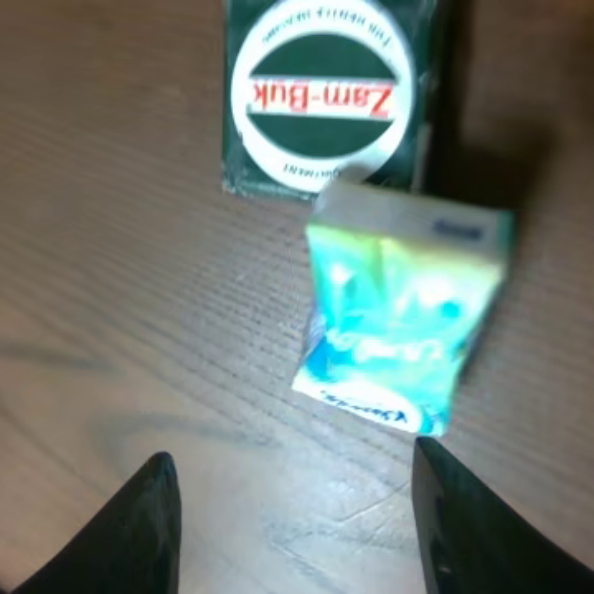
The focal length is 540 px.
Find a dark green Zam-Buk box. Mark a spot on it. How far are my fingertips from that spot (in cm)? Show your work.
Where the fingertips would meet: pixel (279, 491), depth ≈ 9.5 cm
Dark green Zam-Buk box: pixel (330, 73), depth ≈ 15.2 cm
Ahead = object depth - fingertip depth = 15.2 - 9.5 = 5.7 cm
Right of the fingertips ≈ 1.4 cm
Down from the fingertips ≈ -9.8 cm
Distance = sqrt(ahead^2 + right^2 + down^2) = sqrt(5.7^2 + 1.4^2 + (-9.8)^2) = 11.4 cm
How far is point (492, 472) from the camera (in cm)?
19.1
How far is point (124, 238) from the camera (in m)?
0.228
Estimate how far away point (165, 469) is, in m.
0.086
